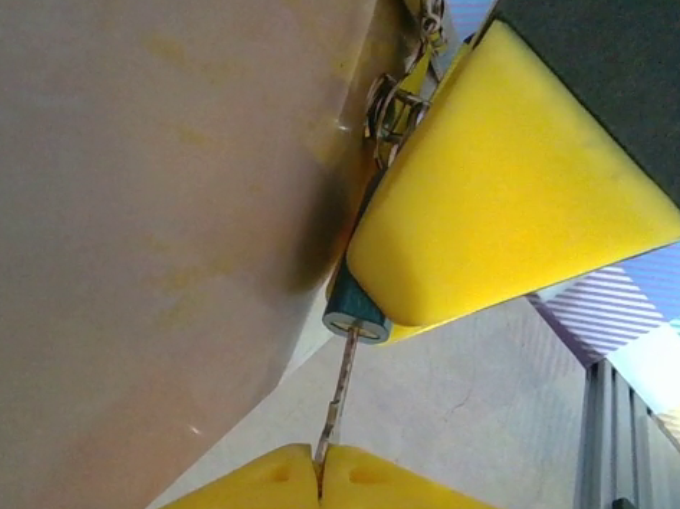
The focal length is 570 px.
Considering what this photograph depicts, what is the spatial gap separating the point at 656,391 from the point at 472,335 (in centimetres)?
31.7

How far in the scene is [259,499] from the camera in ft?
0.236

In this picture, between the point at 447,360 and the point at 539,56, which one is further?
the point at 447,360

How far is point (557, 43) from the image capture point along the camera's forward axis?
0.077 m

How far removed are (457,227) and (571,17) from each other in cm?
3.2

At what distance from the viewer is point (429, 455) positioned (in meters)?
0.331

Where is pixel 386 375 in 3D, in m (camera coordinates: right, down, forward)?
(0.028, 0.075, 0.347)

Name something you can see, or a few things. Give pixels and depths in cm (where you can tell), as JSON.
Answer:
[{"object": "padlock", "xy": [350, 312], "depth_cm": 8.9}, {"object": "key", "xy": [337, 399]}]

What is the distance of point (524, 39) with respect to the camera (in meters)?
0.077

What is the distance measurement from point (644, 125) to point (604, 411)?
21.63 inches

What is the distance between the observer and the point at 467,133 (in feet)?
0.254

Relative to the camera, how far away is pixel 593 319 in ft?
2.098

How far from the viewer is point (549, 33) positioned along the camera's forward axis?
0.252 feet

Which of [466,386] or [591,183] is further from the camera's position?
[466,386]

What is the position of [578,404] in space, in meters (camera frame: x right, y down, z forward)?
(0.218, 0.137, 0.519)

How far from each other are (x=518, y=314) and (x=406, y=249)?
0.491 m

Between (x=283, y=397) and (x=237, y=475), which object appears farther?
(x=283, y=397)

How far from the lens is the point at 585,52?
76 mm
